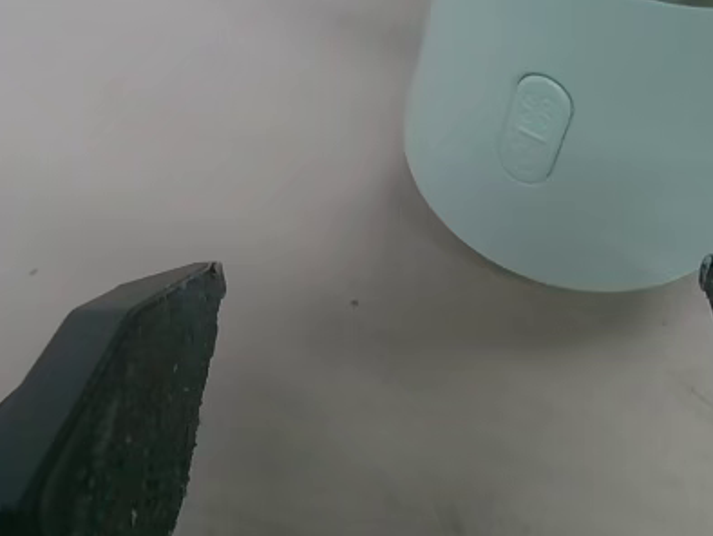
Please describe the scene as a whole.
A smooth, pale blue-green object with a rounded edge and a raised oval marking occupies the upper right of the view. It rests on a plain greyish surface with a few small dark specks. A dark, rough-faced gripper finger extends from the lower left, and the tip of another is just visible at the right edge.

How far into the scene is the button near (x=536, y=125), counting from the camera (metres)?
0.117 metres

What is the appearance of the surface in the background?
A plain, greyish surface with small specks.

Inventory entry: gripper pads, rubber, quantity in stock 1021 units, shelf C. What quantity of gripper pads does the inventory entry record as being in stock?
The inventory entry records 1021 units in stock.

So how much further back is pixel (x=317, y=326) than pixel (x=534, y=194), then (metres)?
0.020 metres

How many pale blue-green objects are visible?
One.

